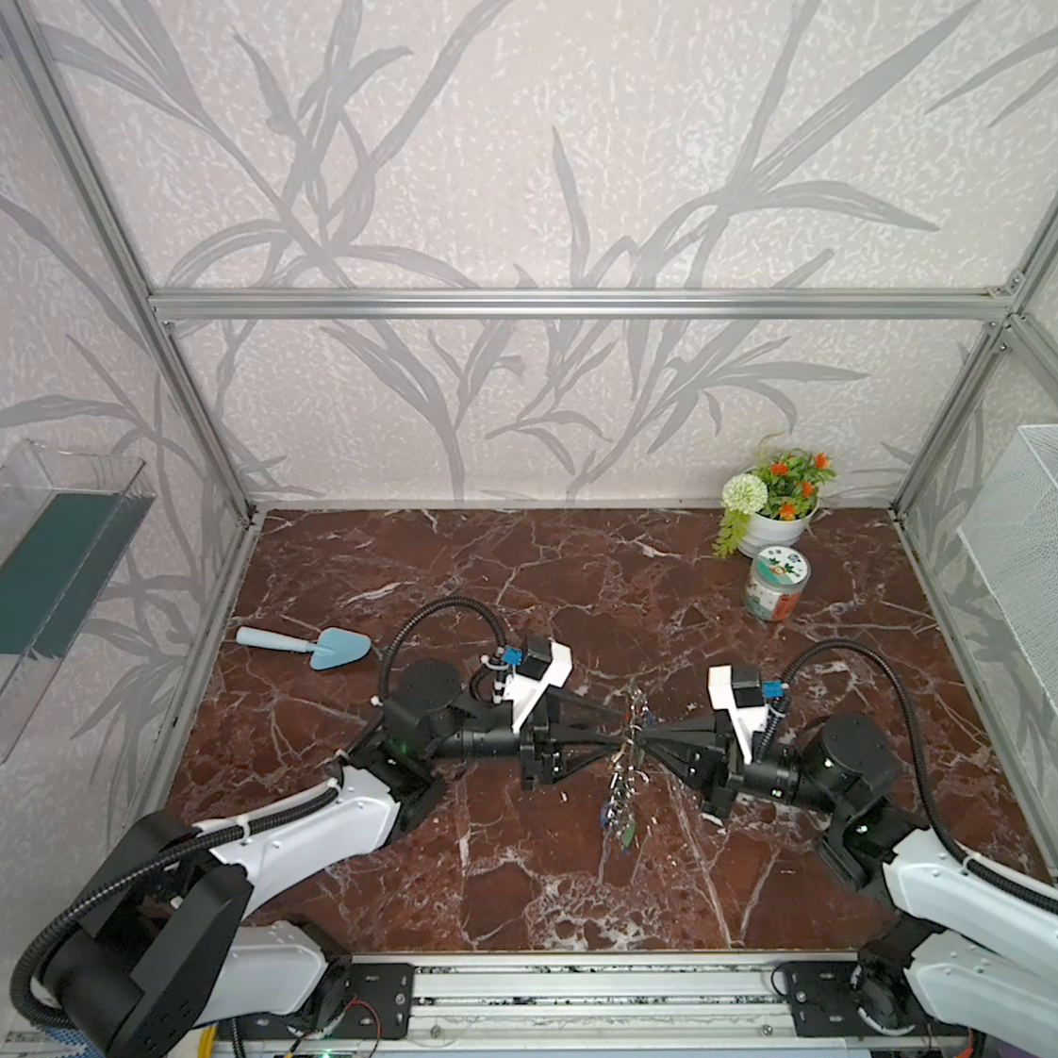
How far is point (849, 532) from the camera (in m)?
1.218
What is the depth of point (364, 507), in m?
1.245
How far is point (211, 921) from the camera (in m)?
0.422
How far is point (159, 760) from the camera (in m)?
0.984
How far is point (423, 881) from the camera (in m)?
0.837
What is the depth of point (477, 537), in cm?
119.6
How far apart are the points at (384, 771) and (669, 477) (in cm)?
79.3
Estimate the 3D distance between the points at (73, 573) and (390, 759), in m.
0.351
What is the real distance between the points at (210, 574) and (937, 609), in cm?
123.0
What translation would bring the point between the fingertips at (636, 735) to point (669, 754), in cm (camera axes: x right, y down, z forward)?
3.3, 1.9, -0.1
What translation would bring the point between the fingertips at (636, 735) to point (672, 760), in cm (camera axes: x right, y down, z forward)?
3.6, 2.4, -0.4
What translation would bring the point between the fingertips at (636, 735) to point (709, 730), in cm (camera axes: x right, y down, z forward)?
6.9, -1.1, -2.2
